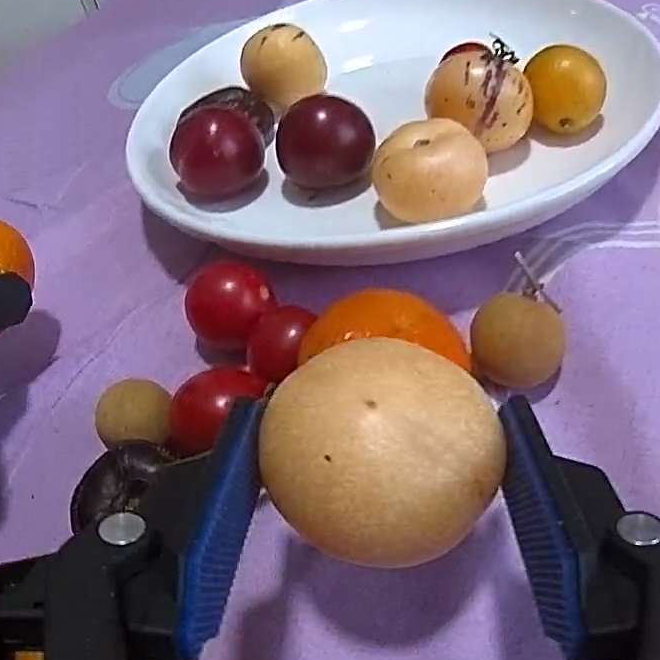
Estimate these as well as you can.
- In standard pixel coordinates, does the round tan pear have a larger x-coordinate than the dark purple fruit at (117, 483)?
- Yes
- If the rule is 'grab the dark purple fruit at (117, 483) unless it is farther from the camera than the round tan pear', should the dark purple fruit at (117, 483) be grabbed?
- No
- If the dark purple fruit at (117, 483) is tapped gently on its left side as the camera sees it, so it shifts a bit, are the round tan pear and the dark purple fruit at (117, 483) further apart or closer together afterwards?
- Closer together
